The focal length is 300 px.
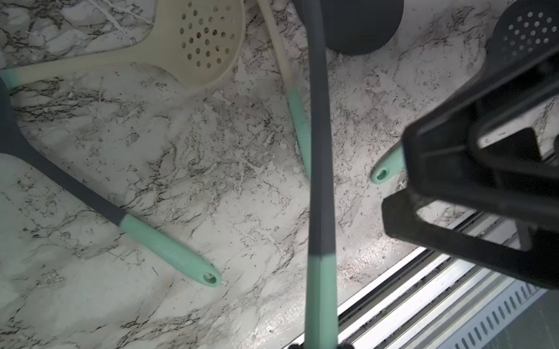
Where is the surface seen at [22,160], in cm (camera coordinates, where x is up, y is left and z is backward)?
(1.1, 22.6, -29.6)

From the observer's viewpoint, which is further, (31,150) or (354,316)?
(354,316)

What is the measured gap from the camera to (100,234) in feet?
0.979

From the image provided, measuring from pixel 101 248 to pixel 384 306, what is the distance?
11.94 inches

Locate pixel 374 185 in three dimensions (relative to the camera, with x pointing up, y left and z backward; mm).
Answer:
(-13, -114, -338)

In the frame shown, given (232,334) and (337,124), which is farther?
(337,124)

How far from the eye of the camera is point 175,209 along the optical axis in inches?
12.14

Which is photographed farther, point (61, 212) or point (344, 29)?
point (344, 29)

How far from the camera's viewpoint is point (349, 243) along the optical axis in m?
0.329

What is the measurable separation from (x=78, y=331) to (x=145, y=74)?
0.235 meters

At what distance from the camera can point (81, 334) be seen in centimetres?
29.1

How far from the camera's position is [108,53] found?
12.01 inches

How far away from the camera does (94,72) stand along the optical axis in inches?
12.16

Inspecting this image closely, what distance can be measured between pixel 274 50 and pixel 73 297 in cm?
29.9

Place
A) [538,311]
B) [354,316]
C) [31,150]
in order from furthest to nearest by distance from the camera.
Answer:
[538,311]
[354,316]
[31,150]

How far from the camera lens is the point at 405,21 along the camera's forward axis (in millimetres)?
356

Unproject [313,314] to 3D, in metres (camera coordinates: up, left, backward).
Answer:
(-0.035, -0.009, -0.076)

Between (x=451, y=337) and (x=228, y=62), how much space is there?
1.310 feet

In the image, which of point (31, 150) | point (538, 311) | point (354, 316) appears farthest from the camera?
point (538, 311)

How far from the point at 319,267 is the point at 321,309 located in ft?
0.033

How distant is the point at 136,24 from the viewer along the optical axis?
0.318 metres

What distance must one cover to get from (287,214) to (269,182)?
38mm

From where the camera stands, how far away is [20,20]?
304 mm
